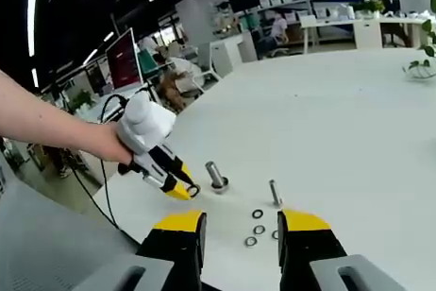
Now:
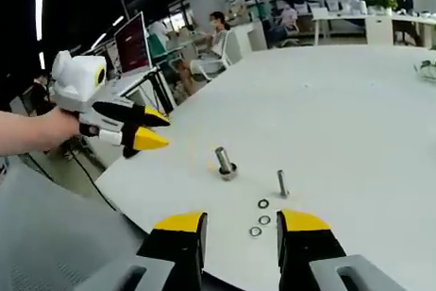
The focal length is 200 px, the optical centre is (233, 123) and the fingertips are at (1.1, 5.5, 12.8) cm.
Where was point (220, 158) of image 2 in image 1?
[211, 172]
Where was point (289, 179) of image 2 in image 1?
[281, 187]
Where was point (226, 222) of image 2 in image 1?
[221, 233]
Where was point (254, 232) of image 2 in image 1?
[250, 241]
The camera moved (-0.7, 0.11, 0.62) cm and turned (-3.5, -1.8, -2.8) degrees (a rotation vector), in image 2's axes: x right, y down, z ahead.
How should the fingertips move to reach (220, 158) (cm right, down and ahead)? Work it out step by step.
In image 1: (211, 172)
Lens distortion: small
Without the rotation = (211, 172) rotated by (3.5, 1.8, 2.8) degrees = (216, 158)
Disparity in x = 216 − 220 = -4 px, too small to triangulate
Depth ≈ 35.9 cm
Right of the camera = (x − centre x) × depth ÷ focal length = (220 − 233) × 35.9 ÷ 200 = -2.3 cm
Down from the camera = (y − centre y) × depth ÷ focal length = (158 − 123) × 35.9 ÷ 200 = 6.3 cm
Offset = (right, down, depth) − fingertips = (-2.3, 6.3, 35.9) − (1.1, 5.5, 12.8) = (-3.4, 0.8, 23.1) cm
Would the fingertips close on that exact spot? no
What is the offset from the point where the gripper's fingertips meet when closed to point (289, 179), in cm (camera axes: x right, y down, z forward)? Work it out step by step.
In image 1: (281, 187)
Lens distortion: small
Without the rotation = (281, 187) rotated by (3.5, 1.8, 2.8) degrees = (284, 177)
Disparity in x = 284 − 289 = -5 px, too small to triangulate
Depth ≈ 33.9 cm
Right of the camera ≈ 10.0 cm
Down from the camera ≈ 9.9 cm
Offset = (right, down, depth) − fingertips = (10.0, 9.9, 33.9) − (1.1, 5.5, 12.8) = (8.9, 4.4, 21.1) cm
Would the fingertips close on that exact spot? no
